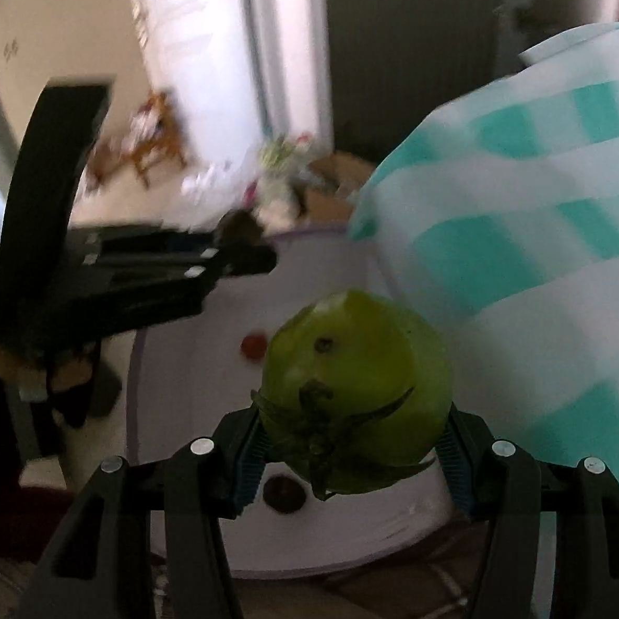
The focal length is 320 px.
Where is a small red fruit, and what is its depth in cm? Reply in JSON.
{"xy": [251, 346], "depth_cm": 37.8}
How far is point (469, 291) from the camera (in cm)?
15.5
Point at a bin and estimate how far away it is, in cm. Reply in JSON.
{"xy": [133, 378], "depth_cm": 30.2}
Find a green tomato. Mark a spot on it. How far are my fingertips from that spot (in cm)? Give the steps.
Where the fingertips would meet: pixel (357, 395), depth ~ 12.9 cm
Green tomato: pixel (356, 386), depth ~ 7.9 cm
Forward = object depth - fingertip depth = 7.9 - 12.9 = -5.0 cm
Right of the fingertips ~ -0.1 cm
Down from the fingertips ~ -1.6 cm
Distance = sqrt(forward**2 + right**2 + down**2) = sqrt((-5.0)**2 + (-0.1)**2 + (-1.6)**2) = 5.3 cm
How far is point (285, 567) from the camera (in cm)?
23.5
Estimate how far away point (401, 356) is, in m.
0.08
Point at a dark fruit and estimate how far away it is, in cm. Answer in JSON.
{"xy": [284, 491], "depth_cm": 27.3}
